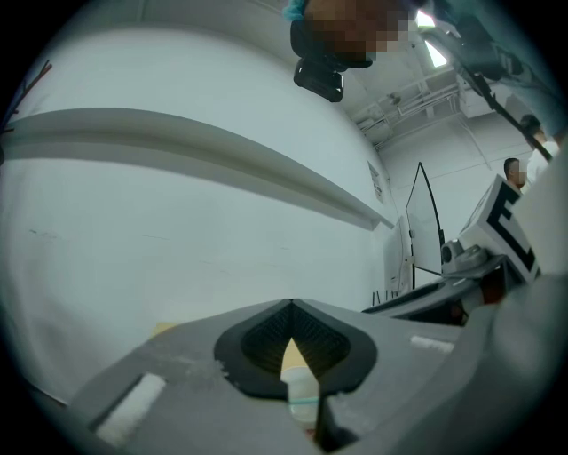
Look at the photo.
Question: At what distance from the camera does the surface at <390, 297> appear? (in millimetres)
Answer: 1323 mm or so.

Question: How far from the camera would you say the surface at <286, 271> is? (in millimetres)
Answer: About 642 mm from the camera.

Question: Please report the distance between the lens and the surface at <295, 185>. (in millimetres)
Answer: Approximately 765 mm.

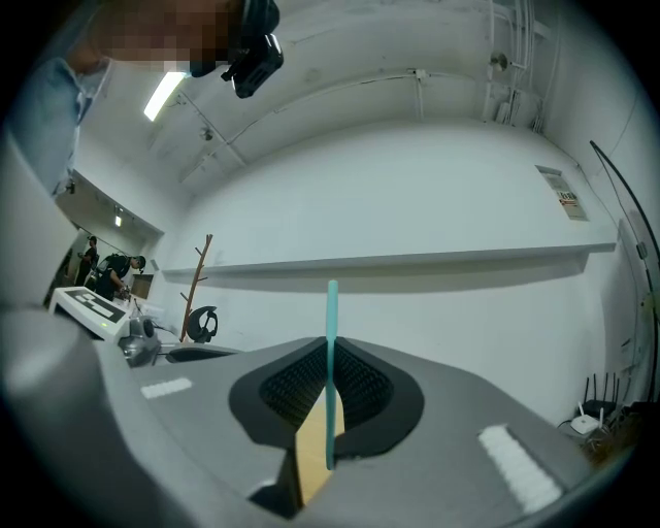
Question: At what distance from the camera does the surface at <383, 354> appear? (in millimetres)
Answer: 80 mm or so.

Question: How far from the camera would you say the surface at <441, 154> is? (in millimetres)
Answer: About 809 mm from the camera.

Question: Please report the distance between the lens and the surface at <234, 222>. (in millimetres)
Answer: Approximately 1268 mm.

